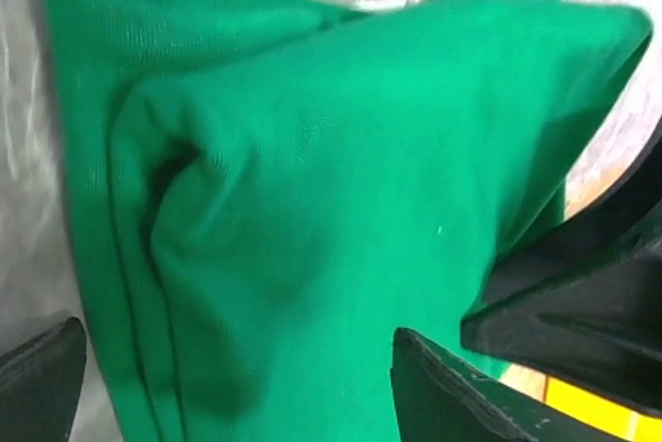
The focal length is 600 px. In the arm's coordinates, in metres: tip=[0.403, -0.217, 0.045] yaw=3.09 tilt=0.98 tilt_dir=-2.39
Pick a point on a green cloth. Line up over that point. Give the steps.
Green cloth: at (304, 174)
Going straight down, the gripper lands at: (227, 335)
Offset right in the picture ≈ 0.019 m
Offset up in the picture ≈ 0.040 m
Picture right, in the arm's axes = (cos(yaw), sin(yaw)) = (cos(3.09), sin(3.09)) = (-0.999, 0.052)
Picture up, in the arm's axes = (-sin(yaw), cos(yaw)) = (-0.052, -0.999)
Move = offset right · picture right + offset up · picture up = 0.019 · (-0.999, 0.052) + 0.040 · (-0.052, -0.999) = (-0.021, -0.039) m
Goal = tip + move = (0.403, -0.217) + (-0.021, -0.039) = (0.382, -0.256) m
Length of the move = √((-0.021)² + (-0.039)²) = 0.044 m
Lined up to begin with (within 0.02 m)? 0.044 ≥ 0.02, so no
